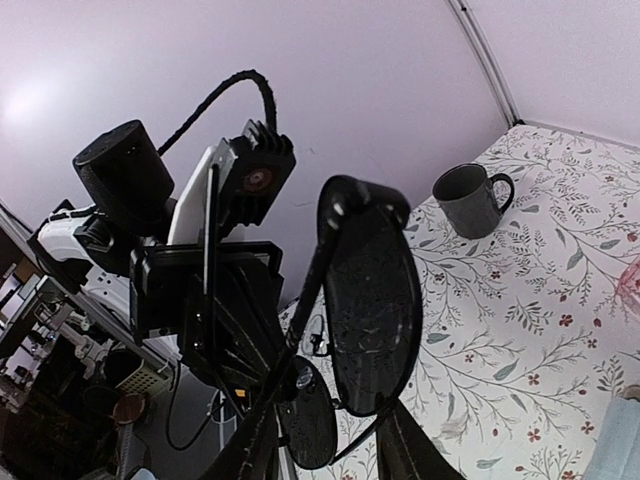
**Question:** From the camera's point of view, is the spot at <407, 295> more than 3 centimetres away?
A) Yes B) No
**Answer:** A

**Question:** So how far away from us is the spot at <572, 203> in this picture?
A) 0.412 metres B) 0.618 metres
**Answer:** A

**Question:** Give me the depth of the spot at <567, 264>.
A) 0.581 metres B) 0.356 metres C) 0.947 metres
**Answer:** B

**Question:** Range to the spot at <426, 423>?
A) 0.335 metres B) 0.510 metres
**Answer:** A

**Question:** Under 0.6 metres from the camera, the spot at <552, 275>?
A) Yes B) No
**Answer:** A

